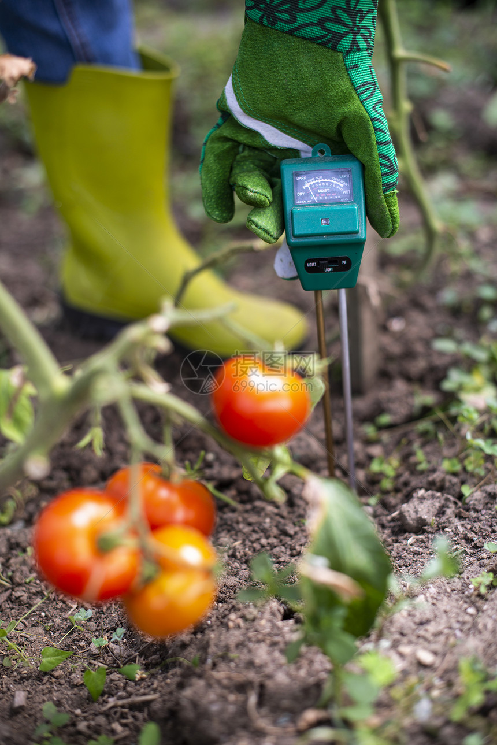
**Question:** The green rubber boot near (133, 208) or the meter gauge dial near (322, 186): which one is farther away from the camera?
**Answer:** the green rubber boot

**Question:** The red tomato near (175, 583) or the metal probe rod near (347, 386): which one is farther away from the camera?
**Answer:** the metal probe rod

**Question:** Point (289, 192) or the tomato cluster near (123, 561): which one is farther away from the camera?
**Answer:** point (289, 192)

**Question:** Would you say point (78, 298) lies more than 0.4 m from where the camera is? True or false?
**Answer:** true

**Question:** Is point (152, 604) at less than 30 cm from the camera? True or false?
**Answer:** false

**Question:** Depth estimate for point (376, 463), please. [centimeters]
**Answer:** ~66.9 cm

